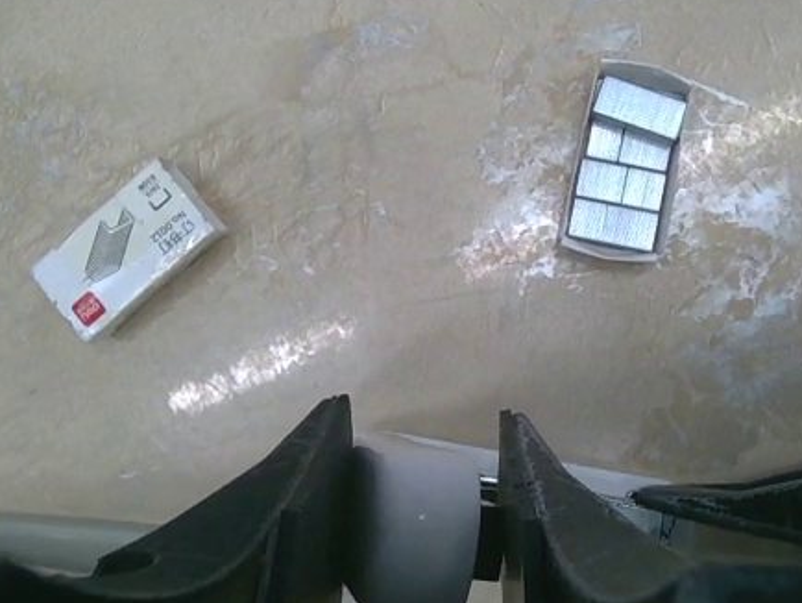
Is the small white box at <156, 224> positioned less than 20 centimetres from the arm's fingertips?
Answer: Yes
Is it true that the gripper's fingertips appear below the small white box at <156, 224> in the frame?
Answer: Yes
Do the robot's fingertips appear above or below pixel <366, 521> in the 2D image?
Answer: Above
